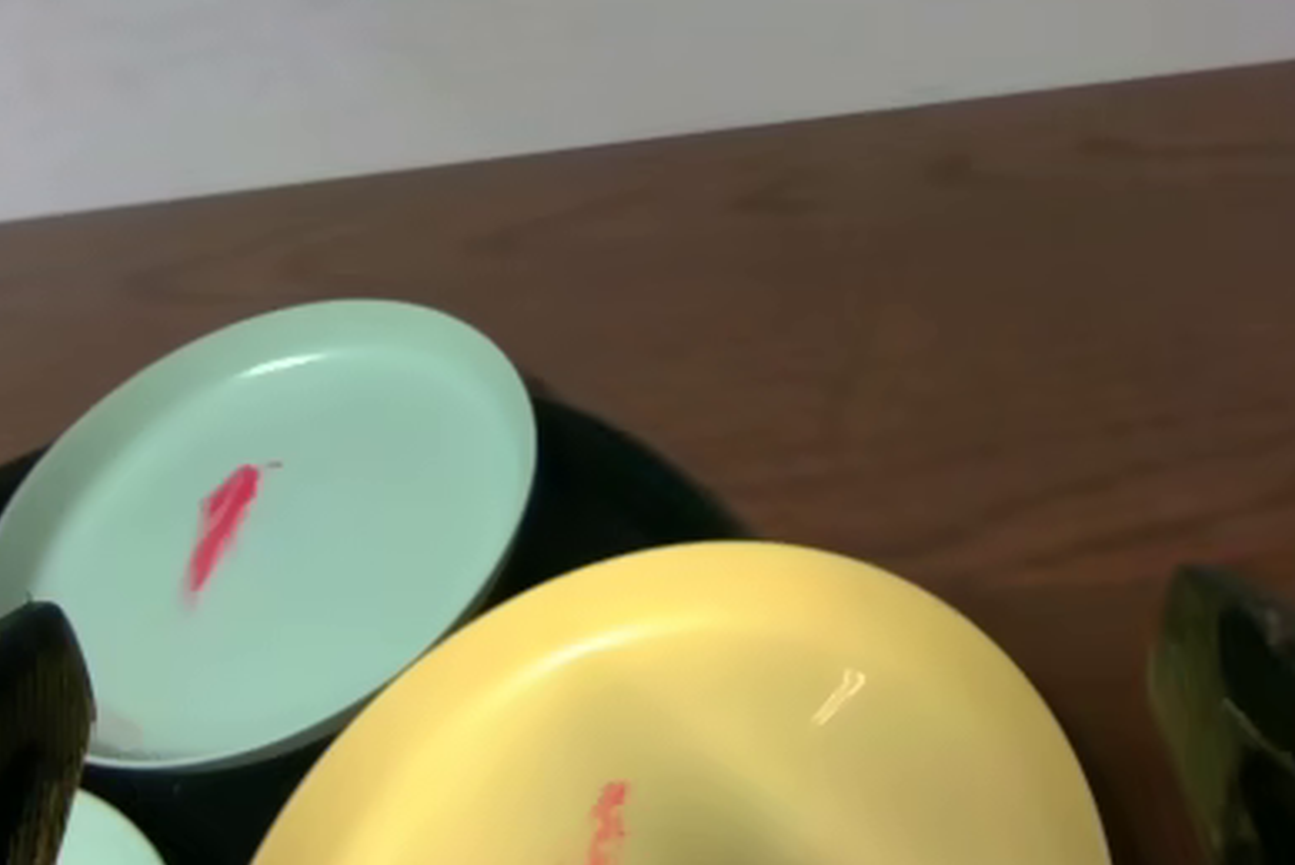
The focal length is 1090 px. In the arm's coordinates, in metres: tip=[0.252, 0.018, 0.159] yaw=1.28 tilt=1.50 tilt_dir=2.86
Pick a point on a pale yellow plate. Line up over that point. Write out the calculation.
Pale yellow plate: pixel (725, 713)
Where the gripper would land: below the image
Error right in the image: about 0.007 m
Error up in the image: about 0.115 m
Image right, in the arm's axes = (cos(yaw), sin(yaw)) = (cos(1.28), sin(1.28)) = (0.287, 0.958)
Image up, in the arm's axes = (-sin(yaw), cos(yaw)) = (-0.958, 0.287)
Move = error right * image right + error up * image up = 0.007 * (0.287, 0.958) + 0.115 * (-0.958, 0.287) = (-0.108, 0.040) m
New position = tip + move = (0.252, 0.018) + (-0.108, 0.040) = (0.144, 0.058) m
Distance to move = sqrt((-0.108)^2 + 0.040^2) = 0.115 m
Lined up already (within 0.02 m)? 0.115 >= 0.02, so no
